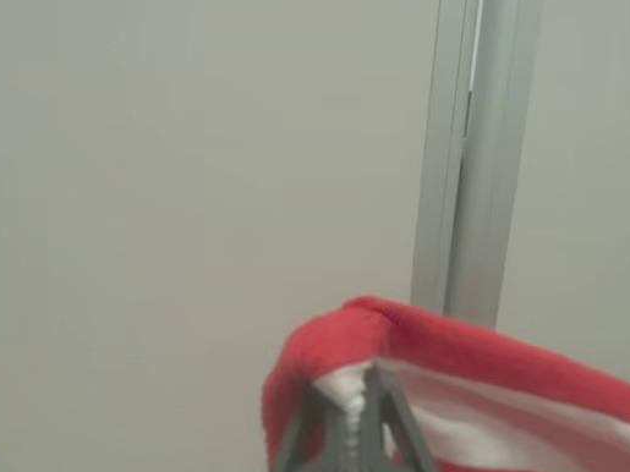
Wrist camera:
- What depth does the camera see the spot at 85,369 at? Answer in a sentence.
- The camera depth at the spot at 85,369 is 13.3 inches.
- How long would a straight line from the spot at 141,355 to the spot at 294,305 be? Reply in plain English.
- Straight-line distance, the spot at 141,355 to the spot at 294,305: 3.6 inches.
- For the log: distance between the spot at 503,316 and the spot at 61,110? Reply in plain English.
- Straight-line distance, the spot at 503,316 to the spot at 61,110: 11.9 inches.
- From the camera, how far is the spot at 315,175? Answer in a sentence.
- The depth of the spot at 315,175 is 14.4 inches.
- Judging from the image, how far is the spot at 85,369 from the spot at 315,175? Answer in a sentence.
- The spot at 85,369 and the spot at 315,175 are 6.7 inches apart.
